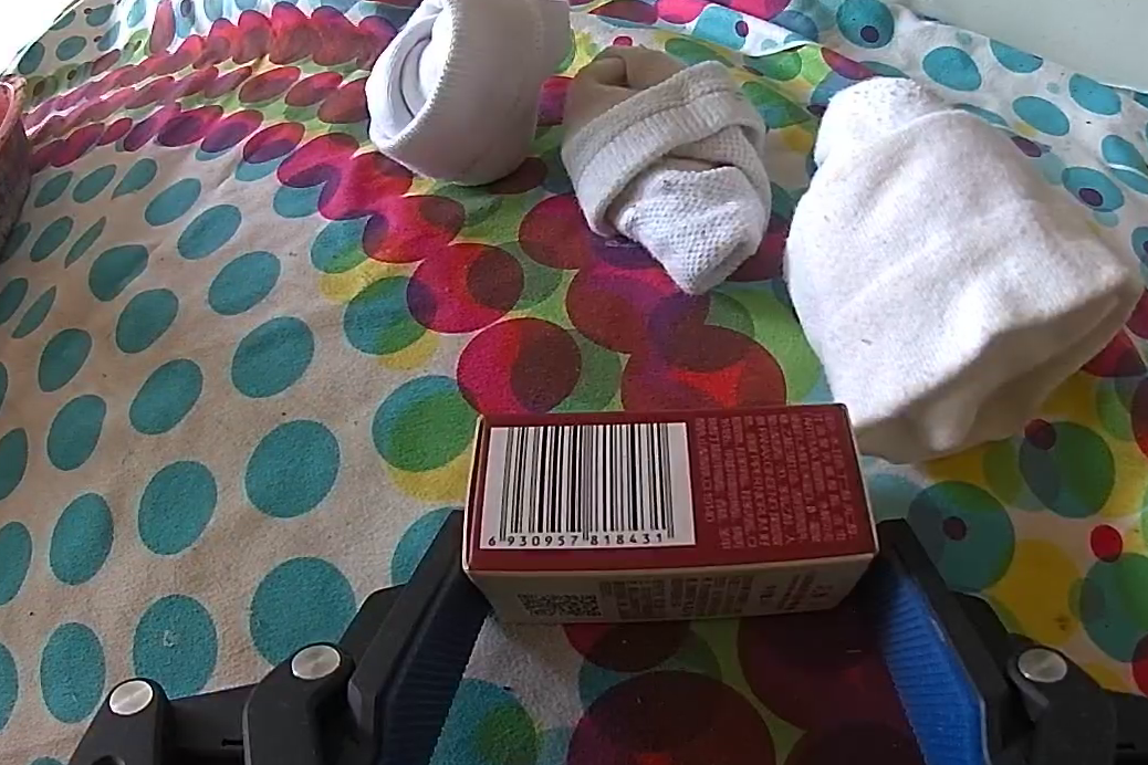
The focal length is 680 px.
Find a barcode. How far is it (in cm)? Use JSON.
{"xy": [584, 484], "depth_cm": 10.2}
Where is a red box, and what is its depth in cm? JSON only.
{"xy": [738, 510], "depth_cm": 10.0}
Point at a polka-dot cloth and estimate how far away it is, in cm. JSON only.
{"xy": [197, 420], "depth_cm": 13.8}
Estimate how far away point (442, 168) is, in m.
0.17
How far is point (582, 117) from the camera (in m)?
0.17
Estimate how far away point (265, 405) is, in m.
0.14
